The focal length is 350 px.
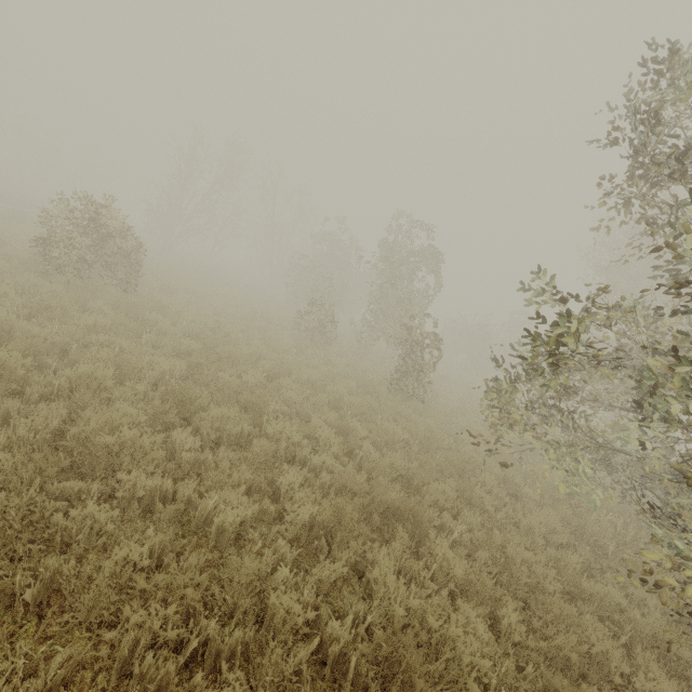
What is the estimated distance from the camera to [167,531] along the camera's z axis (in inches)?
134

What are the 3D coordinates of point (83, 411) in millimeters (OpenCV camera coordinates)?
(-3428, 855, 4523)

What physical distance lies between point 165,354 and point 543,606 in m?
8.19

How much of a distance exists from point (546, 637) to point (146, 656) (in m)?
4.42

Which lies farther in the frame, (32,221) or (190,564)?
(32,221)

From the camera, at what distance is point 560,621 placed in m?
4.08

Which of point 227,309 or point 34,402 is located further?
point 227,309

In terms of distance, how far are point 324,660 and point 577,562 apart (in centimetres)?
549

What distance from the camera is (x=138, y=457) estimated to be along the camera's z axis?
13.8 feet

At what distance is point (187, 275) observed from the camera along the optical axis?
20562mm

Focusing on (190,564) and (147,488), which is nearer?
(190,564)

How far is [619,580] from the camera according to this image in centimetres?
367

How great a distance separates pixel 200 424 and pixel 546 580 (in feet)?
18.2

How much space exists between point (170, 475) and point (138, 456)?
0.43 metres

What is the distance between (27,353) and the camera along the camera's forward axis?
5266mm

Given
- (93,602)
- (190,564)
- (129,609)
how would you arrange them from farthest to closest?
(190,564)
(93,602)
(129,609)

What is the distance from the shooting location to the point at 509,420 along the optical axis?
6.47m

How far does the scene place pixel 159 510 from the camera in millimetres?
3699

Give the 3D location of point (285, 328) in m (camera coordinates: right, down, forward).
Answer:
(-2.97, -0.88, 17.12)

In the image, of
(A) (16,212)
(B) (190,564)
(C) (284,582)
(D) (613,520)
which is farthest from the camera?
(A) (16,212)

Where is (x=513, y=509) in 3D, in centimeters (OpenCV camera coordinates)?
(351, 344, 727)

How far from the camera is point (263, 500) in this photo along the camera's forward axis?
184 inches
